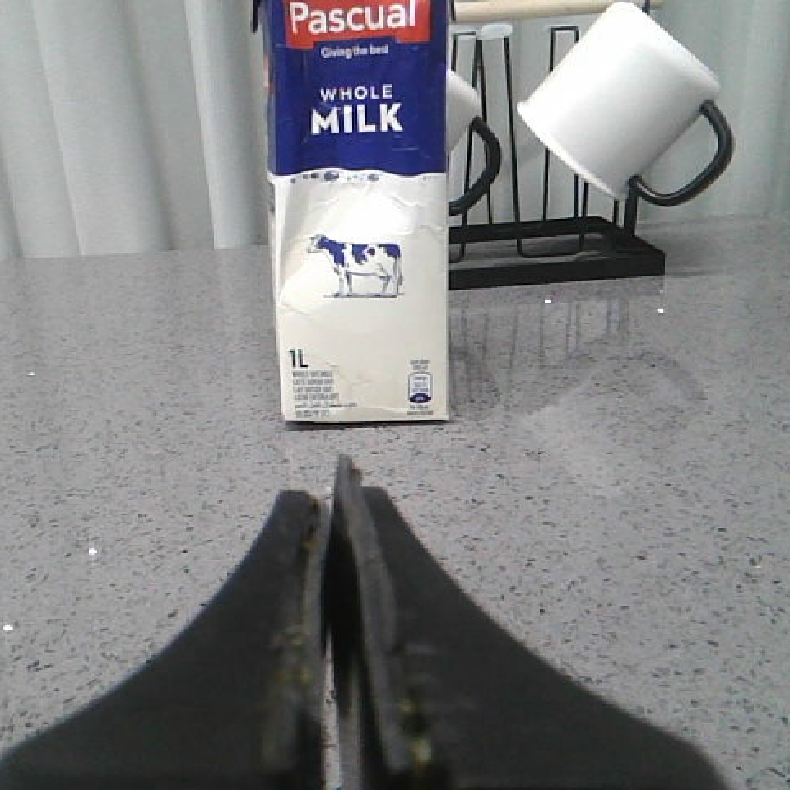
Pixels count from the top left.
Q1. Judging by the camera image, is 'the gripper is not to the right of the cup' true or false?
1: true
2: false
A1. 1

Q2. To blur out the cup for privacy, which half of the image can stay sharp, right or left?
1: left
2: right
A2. 1

